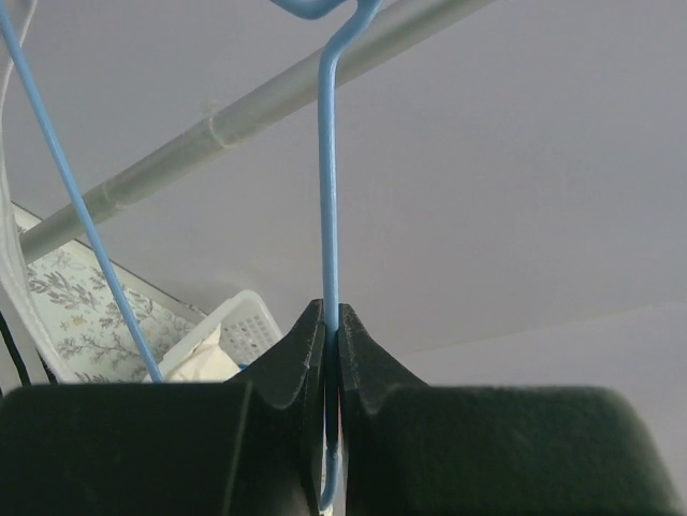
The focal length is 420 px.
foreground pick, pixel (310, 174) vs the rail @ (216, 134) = rail @ (216, 134)
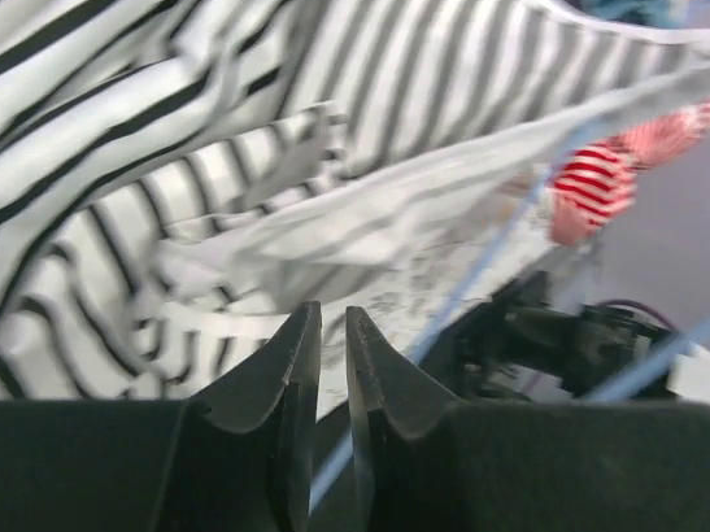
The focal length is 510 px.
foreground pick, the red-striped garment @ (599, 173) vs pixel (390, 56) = pixel (390, 56)
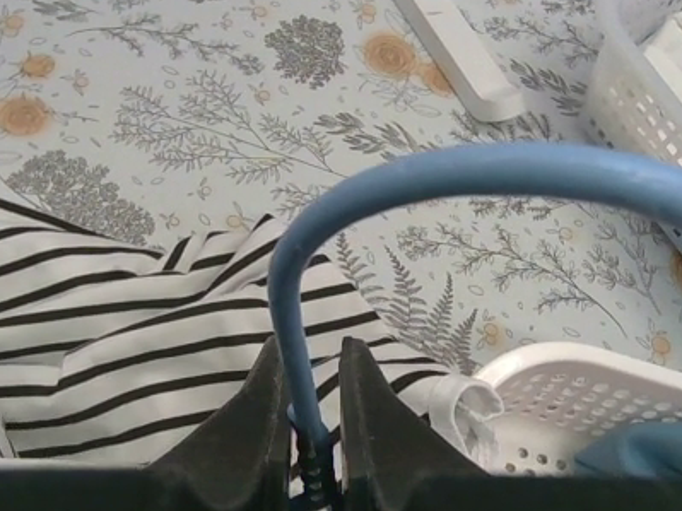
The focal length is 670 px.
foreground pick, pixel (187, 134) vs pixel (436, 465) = pixel (436, 465)
